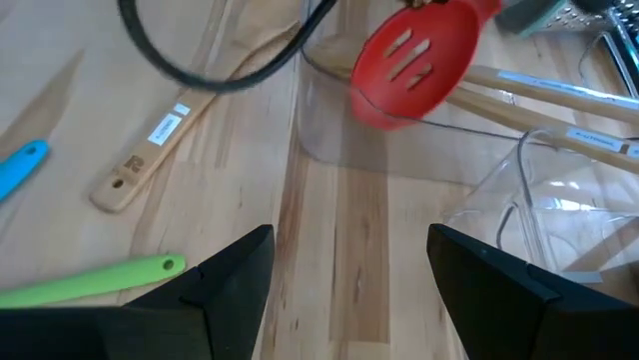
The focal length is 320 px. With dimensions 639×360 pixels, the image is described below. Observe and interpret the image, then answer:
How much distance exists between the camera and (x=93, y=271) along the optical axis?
0.206m

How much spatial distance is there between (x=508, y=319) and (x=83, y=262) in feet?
0.821

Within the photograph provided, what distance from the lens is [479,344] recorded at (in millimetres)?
78

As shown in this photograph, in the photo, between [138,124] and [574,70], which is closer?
[138,124]

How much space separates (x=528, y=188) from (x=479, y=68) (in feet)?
0.428

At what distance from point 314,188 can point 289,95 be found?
0.322 ft

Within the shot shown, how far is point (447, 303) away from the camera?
0.093m

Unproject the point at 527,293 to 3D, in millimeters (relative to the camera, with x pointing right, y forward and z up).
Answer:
(39, 62, -22)

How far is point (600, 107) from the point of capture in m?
0.226

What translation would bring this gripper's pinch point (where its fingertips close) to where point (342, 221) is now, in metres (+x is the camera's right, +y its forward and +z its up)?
(0.004, 0.152, -0.015)

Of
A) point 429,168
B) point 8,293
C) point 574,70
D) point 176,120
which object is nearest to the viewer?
point 8,293

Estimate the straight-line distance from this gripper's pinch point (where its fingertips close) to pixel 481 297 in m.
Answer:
0.043

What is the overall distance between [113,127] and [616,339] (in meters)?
0.310

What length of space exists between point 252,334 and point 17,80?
1.052 ft

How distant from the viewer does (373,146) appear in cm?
29.8

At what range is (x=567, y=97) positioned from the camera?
23.4 cm

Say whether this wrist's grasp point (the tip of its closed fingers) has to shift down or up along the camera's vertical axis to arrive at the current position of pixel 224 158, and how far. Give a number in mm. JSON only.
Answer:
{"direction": "up", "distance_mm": 36}

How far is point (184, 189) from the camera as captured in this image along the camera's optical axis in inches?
9.79

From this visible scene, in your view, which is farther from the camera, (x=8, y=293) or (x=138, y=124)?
(x=138, y=124)

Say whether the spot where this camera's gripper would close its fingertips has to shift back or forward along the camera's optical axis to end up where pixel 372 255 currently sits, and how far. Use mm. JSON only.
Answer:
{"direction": "forward", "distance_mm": 144}

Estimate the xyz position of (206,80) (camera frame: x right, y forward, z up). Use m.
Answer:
(-0.108, 0.292, 0.090)

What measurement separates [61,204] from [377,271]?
236mm

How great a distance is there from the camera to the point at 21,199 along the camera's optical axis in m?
0.224

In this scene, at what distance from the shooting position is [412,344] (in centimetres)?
23.0

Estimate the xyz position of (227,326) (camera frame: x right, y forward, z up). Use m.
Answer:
(-0.020, 0.066, -0.030)

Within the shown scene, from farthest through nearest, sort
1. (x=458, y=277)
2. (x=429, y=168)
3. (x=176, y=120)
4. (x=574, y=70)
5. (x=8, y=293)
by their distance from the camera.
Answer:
(x=574, y=70) → (x=429, y=168) → (x=176, y=120) → (x=8, y=293) → (x=458, y=277)

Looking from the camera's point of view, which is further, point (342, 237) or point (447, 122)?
point (447, 122)
